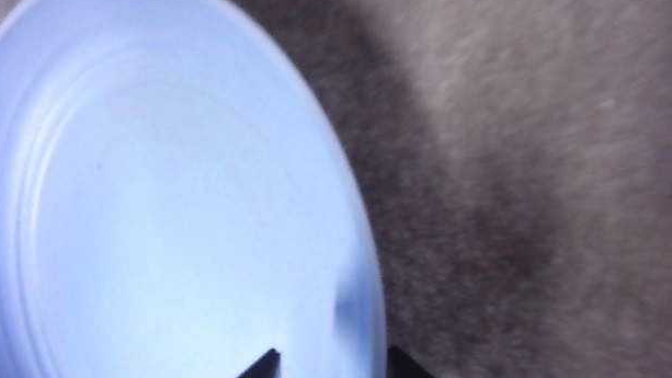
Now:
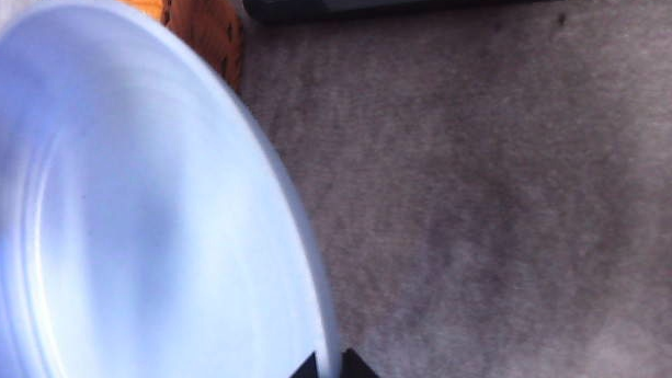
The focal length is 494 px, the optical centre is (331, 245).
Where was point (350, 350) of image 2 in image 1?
on the gripper
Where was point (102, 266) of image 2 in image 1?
out of view
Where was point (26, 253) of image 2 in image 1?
out of view
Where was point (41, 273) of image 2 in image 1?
out of view
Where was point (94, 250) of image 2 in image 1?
out of view
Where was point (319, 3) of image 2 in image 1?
out of view
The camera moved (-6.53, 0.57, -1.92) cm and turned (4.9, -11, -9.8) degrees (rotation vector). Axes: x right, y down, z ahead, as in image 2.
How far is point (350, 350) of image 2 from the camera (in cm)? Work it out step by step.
In image 1: it moves with the camera, so can't triangulate
Depth by eye ≈ 12.5 cm
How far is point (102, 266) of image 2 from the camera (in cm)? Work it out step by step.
In image 1: out of view, so can't triangulate
Depth by eye ≈ 19.9 cm
